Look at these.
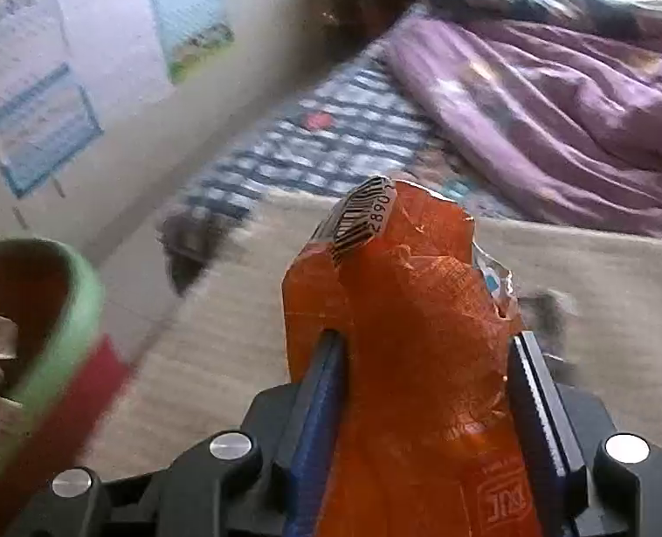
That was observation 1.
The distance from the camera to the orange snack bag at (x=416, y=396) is 11.2 centimetres.
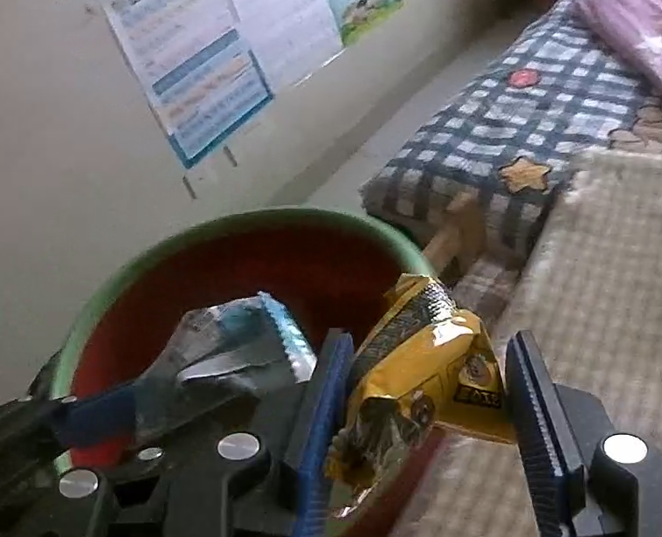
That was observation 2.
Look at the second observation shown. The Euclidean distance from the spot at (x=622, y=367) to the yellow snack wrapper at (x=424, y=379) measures 19.8 centimetres.
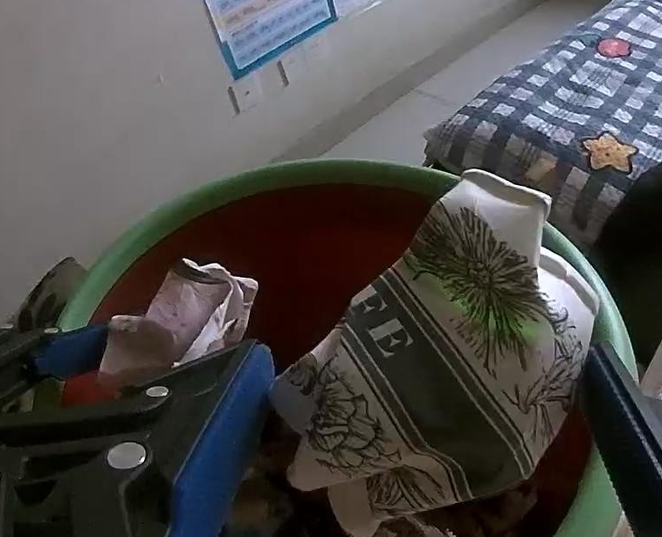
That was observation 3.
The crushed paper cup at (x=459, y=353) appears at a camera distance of 10.4 centimetres.
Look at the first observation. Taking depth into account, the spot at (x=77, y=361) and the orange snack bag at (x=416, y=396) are 24.9 centimetres apart.
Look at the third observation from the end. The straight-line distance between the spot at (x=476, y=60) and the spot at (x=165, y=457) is 130.6 centimetres.
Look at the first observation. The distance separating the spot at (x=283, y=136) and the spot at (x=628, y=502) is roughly 121.7 centimetres.
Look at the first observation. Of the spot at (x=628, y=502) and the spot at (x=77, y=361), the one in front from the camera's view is the spot at (x=628, y=502).
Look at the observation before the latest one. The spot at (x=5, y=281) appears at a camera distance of 123.4 centimetres.
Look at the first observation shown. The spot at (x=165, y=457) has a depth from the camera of 30.0 centimetres.
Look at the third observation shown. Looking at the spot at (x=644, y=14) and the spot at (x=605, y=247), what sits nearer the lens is the spot at (x=605, y=247).
